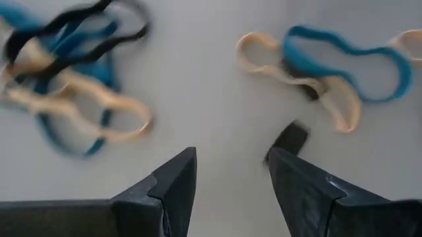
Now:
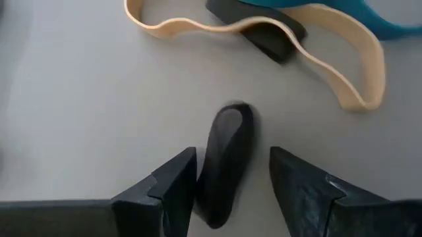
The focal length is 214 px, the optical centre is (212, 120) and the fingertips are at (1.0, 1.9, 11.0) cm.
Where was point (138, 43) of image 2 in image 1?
[237, 73]
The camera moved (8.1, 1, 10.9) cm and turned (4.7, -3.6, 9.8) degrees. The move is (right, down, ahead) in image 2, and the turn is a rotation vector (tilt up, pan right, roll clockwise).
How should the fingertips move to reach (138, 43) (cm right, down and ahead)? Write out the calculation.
Same point in image 1: (237, 73)
Lens distortion: small
With the camera's turn undone = (237, 73) rotated by (-4.7, 3.6, -9.8) degrees = (243, 86)
Disparity in x = 243 - 138 = 105 px
Pixels from centre = 243 - 212 = 31 px
Depth = (focal length * move right - pixels from centre * move ahead) / disparity = (214 * 8.1 - 31 * 10.9) / 105 = (1733.4 - 337.9) / 105 = 1395.5 / 105 = 13.3 cm
Right of the camera = (x - centre x) * depth / focal length = (138 - 212) * 13.3 / 214 = -4.6 cm
Down from the camera = (y - centre y) * depth / focal length = (43 - 120) * 13.3 / 214 = -4.8 cm
From the fingertips = (right, down, depth) - fingertips = (-4.6, -4.8, 13.3) - (1.0, 1.9, 11.0) = (-5.6, -6.7, 2.3) cm
Between the fingers? no
